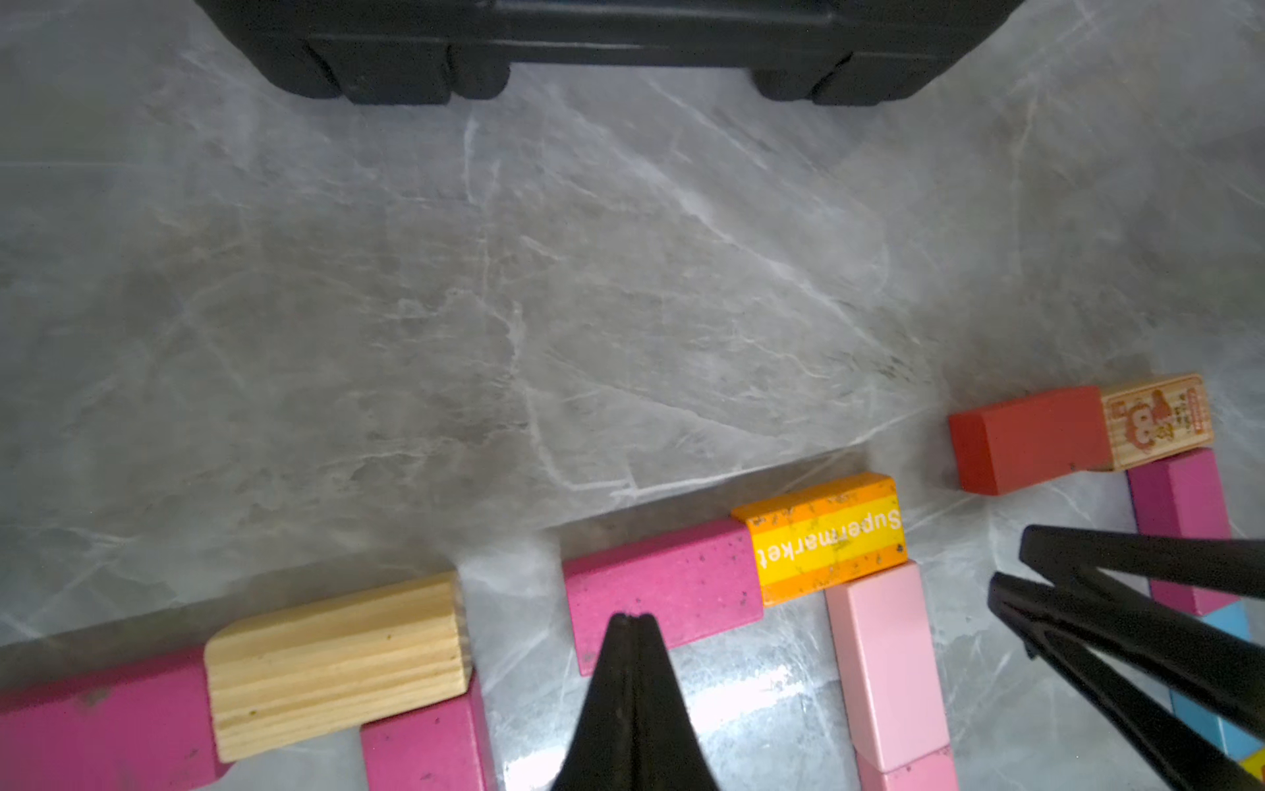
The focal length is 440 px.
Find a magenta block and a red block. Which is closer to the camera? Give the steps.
Magenta block: at (687, 578), depth ≈ 13.7 cm
Red block: at (1025, 440), depth ≈ 17.0 cm
Compare the depths: 13.7 < 17.0
Closer: magenta block
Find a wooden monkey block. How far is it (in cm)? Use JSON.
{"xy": [318, 668], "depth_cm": 11.6}
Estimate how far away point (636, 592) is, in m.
0.134
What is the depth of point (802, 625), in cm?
16.1
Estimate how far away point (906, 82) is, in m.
0.161
